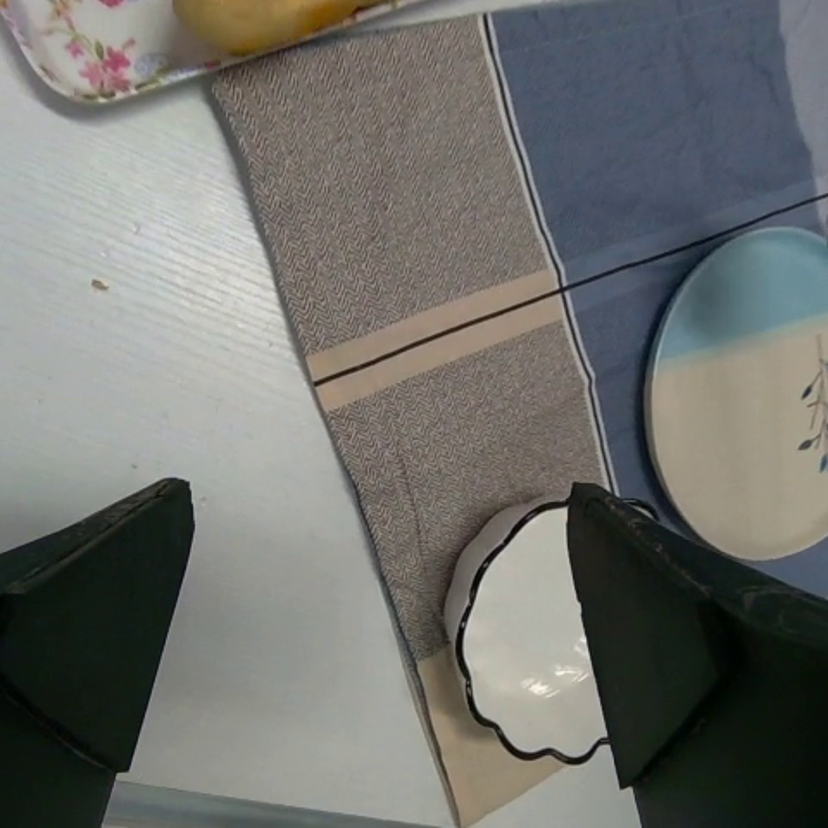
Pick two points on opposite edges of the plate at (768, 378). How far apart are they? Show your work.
True span ≈ 20.9 cm
Edges: (768, 230), (768, 559)
Span in the image = 559 − 230 = 329 px
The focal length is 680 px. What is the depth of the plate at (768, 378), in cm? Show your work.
Distance = focal length × true span ÷ span in the image = 680 × 20.9 ÷ 329 = 43.2 cm
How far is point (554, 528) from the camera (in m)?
0.37
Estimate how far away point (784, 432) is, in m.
0.43
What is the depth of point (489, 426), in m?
0.36
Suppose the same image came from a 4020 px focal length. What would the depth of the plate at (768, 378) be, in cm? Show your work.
Distance = focal length × true span ÷ span in the image = 4020 × 20.9 ÷ 329 = 255.4 cm
